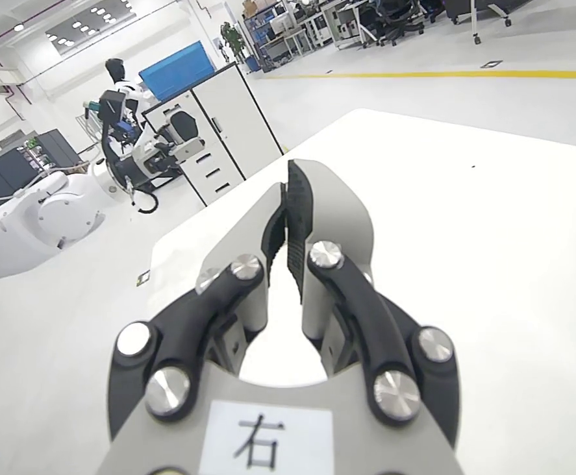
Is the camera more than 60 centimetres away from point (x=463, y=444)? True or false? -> False
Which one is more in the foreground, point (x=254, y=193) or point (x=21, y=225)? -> point (x=21, y=225)
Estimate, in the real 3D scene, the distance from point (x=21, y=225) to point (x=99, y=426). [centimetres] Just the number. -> 141.4
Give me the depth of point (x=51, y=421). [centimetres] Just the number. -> 161.6
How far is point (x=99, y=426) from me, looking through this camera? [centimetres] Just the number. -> 145.0
